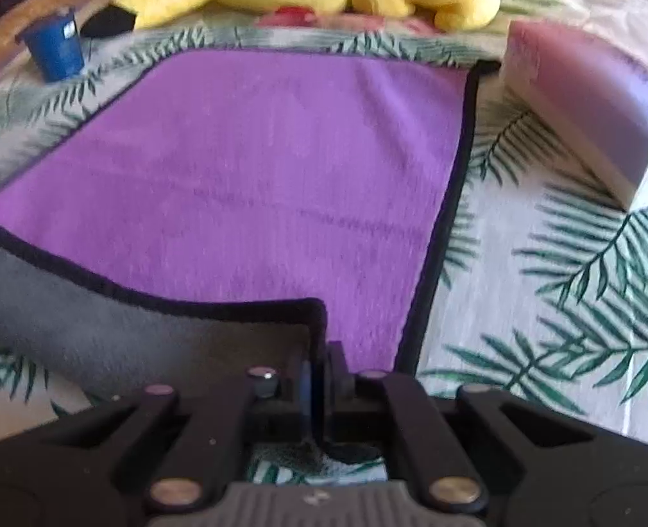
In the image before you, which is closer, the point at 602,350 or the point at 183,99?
the point at 602,350

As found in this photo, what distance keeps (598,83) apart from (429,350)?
18.0cm

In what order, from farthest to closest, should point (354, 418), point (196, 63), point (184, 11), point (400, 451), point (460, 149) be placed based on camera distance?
point (184, 11) → point (196, 63) → point (460, 149) → point (354, 418) → point (400, 451)

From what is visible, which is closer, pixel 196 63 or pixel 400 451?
pixel 400 451

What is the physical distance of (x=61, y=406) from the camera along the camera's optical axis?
17.3cm

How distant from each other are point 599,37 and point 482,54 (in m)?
0.121

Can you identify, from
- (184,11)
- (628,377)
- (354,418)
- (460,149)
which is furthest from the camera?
(184,11)

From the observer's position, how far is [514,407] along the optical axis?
79 mm

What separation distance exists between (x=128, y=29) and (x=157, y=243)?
0.363 metres

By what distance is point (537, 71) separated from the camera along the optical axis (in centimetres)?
27.1

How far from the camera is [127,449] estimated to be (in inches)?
2.53

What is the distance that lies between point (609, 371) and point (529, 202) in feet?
0.342

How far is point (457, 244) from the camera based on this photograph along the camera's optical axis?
224 millimetres

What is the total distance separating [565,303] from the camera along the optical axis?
196mm

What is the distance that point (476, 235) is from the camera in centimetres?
22.7

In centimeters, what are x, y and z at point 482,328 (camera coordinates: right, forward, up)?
(6.7, 19.3, -2.8)

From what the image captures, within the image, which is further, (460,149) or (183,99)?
(183,99)

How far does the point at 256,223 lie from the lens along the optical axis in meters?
0.237

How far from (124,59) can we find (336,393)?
43.2cm

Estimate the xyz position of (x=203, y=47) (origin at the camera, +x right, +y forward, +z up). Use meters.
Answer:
(-0.111, 0.395, 0.197)

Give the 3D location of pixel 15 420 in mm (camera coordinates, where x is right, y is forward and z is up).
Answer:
(-139, 173, -73)

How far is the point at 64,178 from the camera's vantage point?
0.277 m

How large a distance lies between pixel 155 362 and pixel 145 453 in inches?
4.02
